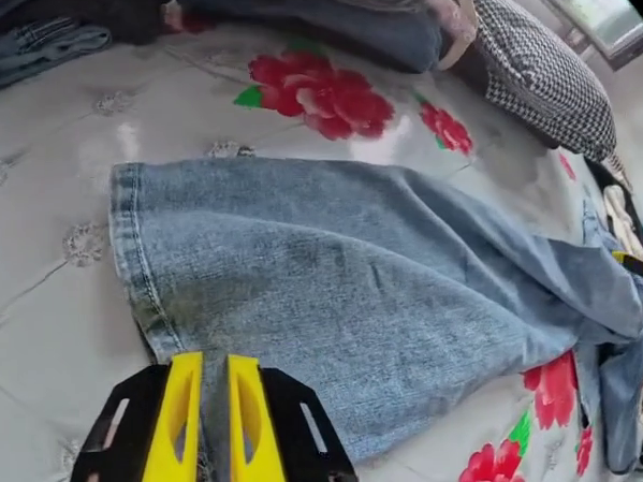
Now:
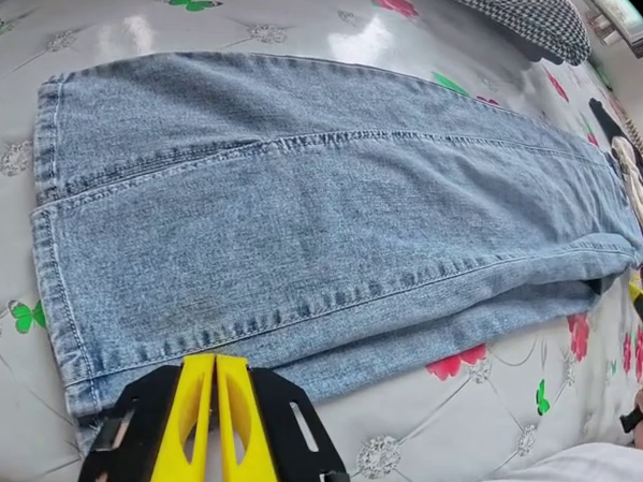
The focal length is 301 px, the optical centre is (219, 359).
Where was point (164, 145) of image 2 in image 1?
hidden
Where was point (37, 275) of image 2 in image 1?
out of view
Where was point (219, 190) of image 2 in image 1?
out of view
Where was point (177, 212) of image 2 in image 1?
out of view
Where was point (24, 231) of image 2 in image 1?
out of view
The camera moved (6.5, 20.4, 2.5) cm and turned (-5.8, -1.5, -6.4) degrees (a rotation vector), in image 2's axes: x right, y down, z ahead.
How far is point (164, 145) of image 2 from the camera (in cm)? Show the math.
Same point in image 1: hidden, so can't triangulate
Depth by eye ≈ 16.9 cm
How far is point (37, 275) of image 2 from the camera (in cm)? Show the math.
Same point in image 1: out of view, so can't triangulate
Depth by eye ≈ 16.2 cm
